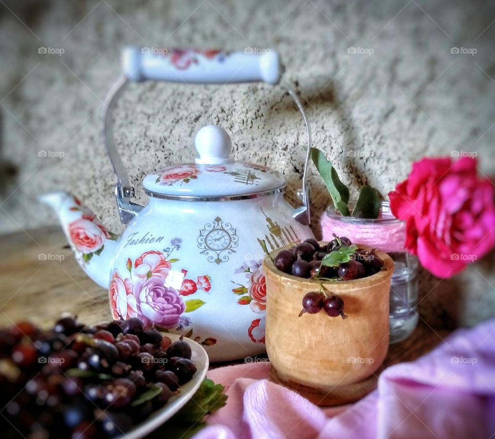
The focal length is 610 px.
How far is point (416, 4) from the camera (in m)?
0.414
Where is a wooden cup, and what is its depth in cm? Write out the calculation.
Location: (324, 334)
Edge pixels: (266, 345), (388, 312)
Apparent size = sqrt((388 - 266)**2 + (345 - 312)**2) = 126 px
Actual size ~ 7.8 cm
Depth = focal length * actual size / apparent size = 610 * 7.8 / 126 = 37.8 cm
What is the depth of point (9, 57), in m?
0.478
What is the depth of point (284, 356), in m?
0.389
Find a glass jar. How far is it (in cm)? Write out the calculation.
Location: (394, 246)
Edge pixels: (351, 206), (417, 323)
Apparent size = sqrt((417 - 351)**2 + (323 - 206)**2) = 134 px
Actual size ~ 9.9 cm
Depth = focal length * actual size / apparent size = 610 * 9.9 / 134 = 45.1 cm
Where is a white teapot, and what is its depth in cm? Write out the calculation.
Location: (192, 223)
Edge pixels: (189, 337), (194, 50)
Apparent size = sqrt((194 - 189)**2 + (337 - 50)**2) = 287 px
Actual size ~ 20.3 cm
Depth = focal length * actual size / apparent size = 610 * 20.3 / 287 = 43.1 cm
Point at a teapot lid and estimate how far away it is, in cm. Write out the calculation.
Location: (213, 173)
Edge pixels: (145, 177), (277, 173)
Apparent size = sqrt((277 - 145)**2 + (177 - 173)**2) = 132 px
Actual size ~ 9.7 cm
Depth = focal length * actual size / apparent size = 610 * 9.7 / 132 = 44.8 cm
